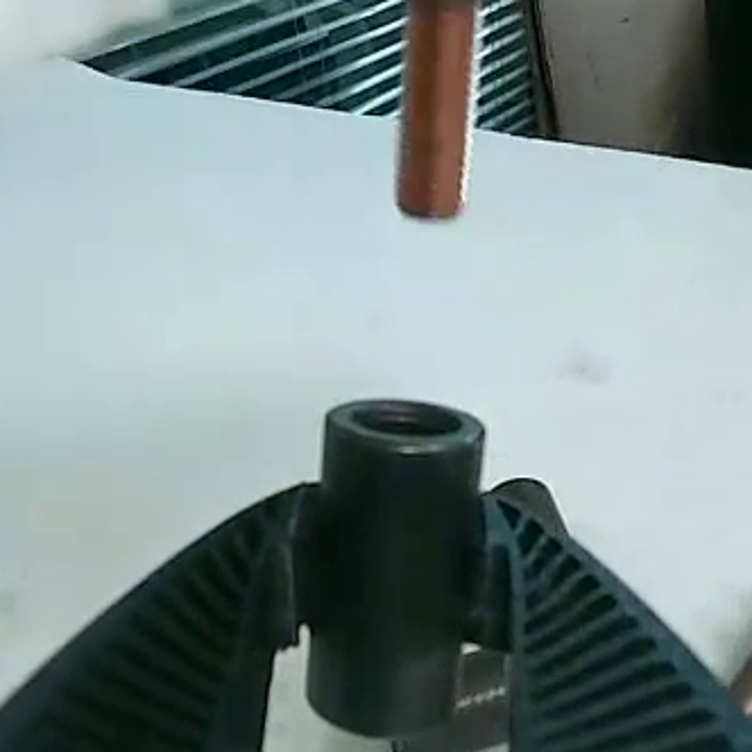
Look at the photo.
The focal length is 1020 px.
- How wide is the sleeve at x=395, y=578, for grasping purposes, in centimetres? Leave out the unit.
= 2.2
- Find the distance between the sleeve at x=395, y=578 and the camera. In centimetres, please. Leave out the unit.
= 11.8
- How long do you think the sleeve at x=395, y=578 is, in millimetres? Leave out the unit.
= 40
